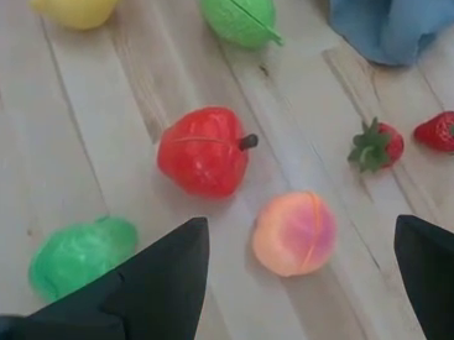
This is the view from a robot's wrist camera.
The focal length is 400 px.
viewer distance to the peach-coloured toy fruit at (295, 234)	9.5 inches
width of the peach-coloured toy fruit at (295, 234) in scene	2.0 inches
